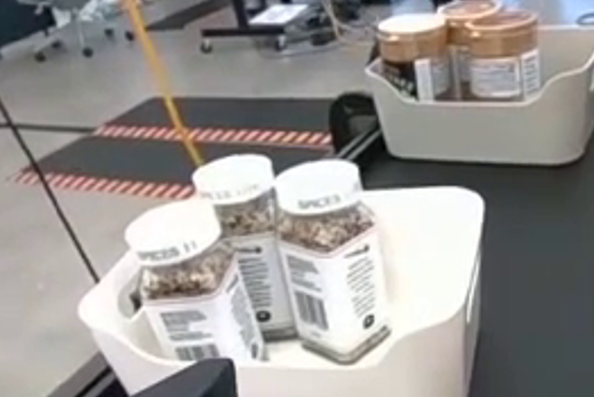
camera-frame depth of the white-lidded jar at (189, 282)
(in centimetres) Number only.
36
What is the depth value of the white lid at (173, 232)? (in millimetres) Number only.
360
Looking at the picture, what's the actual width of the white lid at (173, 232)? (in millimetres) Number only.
45
